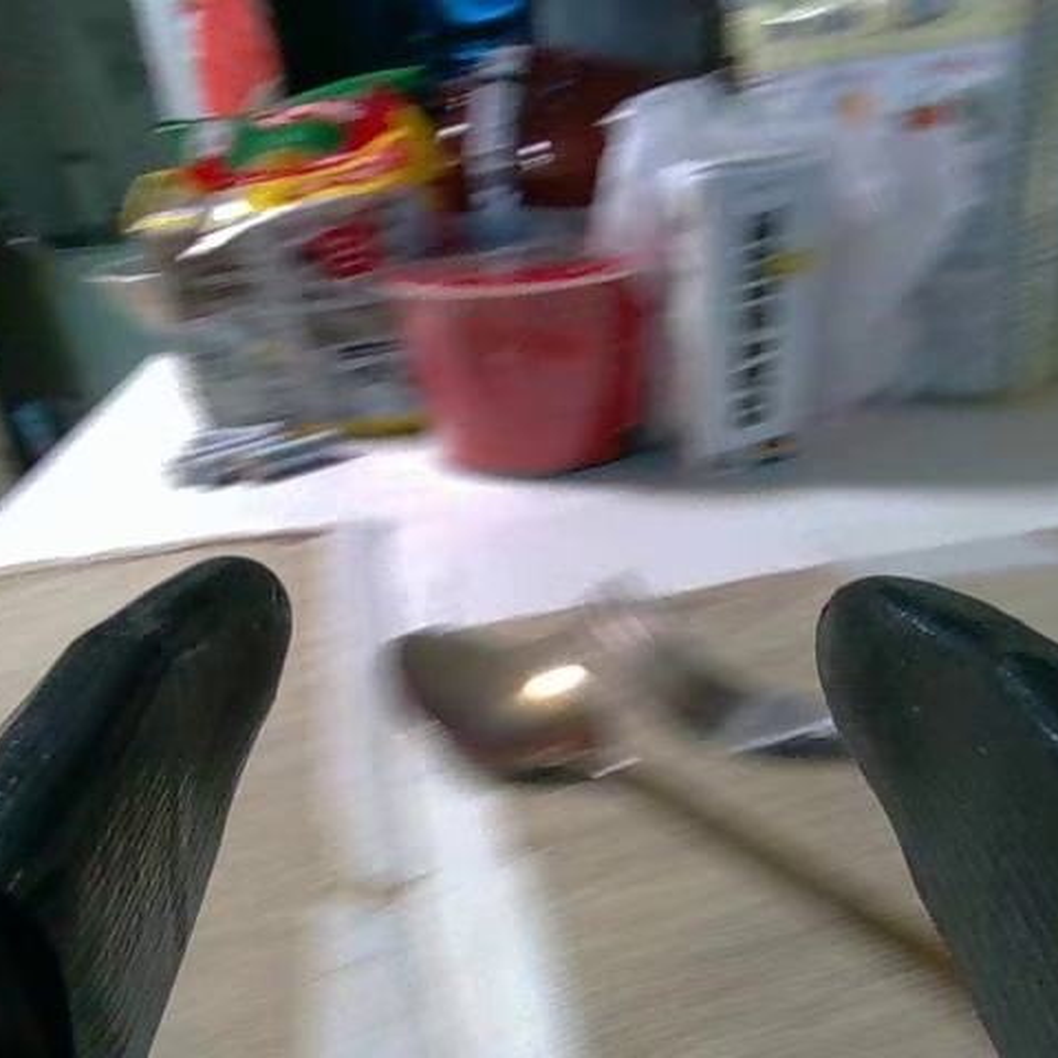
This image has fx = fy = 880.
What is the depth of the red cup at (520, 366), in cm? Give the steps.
Actual size: about 9.7 cm
Edges: (413, 366), (642, 366)
Size in the image = 642 - 413 = 229 px
Depth = focal length * actual size / size in the image = 880 * 9.7 / 229 = 37.3 cm
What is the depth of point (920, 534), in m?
0.290
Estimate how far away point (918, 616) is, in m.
0.085
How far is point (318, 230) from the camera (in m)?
0.407
